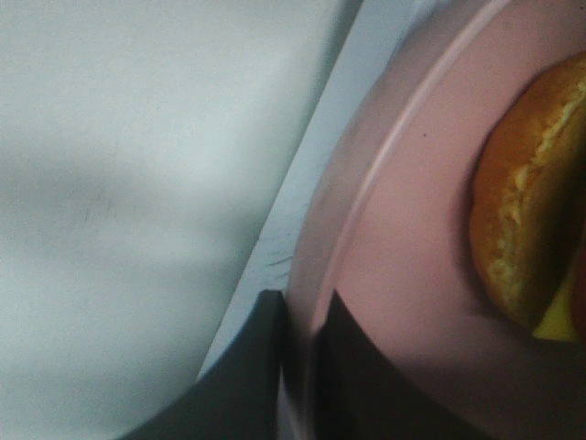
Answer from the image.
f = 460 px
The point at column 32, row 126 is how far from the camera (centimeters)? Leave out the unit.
13.9
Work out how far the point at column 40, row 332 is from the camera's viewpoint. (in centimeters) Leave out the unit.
15.7
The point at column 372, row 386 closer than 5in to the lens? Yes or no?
yes
